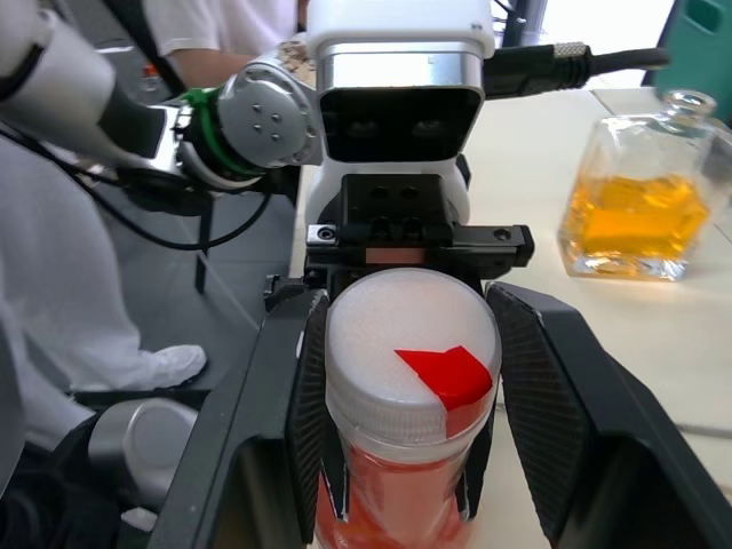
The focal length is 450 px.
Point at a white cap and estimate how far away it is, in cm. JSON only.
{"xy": [413, 343], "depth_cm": 9.1}
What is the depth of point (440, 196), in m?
0.149
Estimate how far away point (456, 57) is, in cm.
10.7
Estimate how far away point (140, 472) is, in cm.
36.7
